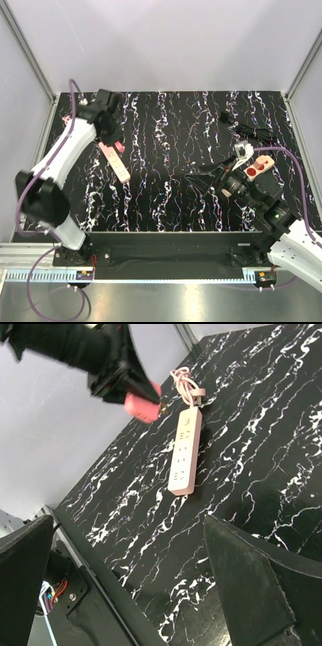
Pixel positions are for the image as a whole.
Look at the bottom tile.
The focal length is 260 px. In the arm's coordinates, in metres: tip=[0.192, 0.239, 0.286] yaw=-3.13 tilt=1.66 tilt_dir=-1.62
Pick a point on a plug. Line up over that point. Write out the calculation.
Plug: at (141, 405)
Spot straight below the gripper: (267, 642)
Offset right in the picture ~ -0.021 m
Offset up in the picture ~ 0.268 m
Picture right, in the arm's axes = (cos(yaw), sin(yaw)) = (cos(-3.13), sin(-3.13)) = (-1.000, -0.012)
Picture up, in the arm's axes = (-sin(yaw), cos(yaw)) = (0.012, -1.000)
Move = offset right * picture right + offset up * picture up = -0.021 * (-1.000, -0.012) + 0.268 * (0.012, -1.000) = (0.024, -0.268) m
New position = tip + move = (0.192, 0.239) + (0.024, -0.268) = (0.216, -0.029) m
Distance to move = sqrt(0.024**2 + (-0.268)**2) = 0.269 m
Lined up before the move (within 0.02 m)? 0.269 >= 0.02, so no
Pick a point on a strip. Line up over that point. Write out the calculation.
Strip: at (184, 451)
Spot straight below the gripper: (267, 642)
Offset right in the picture ~ -0.023 m
Offset up in the picture ~ 0.333 m
Picture right, in the arm's axes = (cos(yaw), sin(yaw)) = (cos(-3.13), sin(-3.13)) = (-1.000, -0.012)
Picture up, in the arm's axes = (-sin(yaw), cos(yaw)) = (0.012, -1.000)
Move = offset right * picture right + offset up * picture up = -0.023 * (-1.000, -0.012) + 0.333 * (0.012, -1.000) = (0.027, -0.333) m
New position = tip + move = (0.192, 0.239) + (0.027, -0.333) = (0.219, -0.094) m
Distance to move = sqrt(0.027**2 + (-0.333)**2) = 0.334 m
Lined up before the move (within 0.02 m)? 0.334 >= 0.02, so no
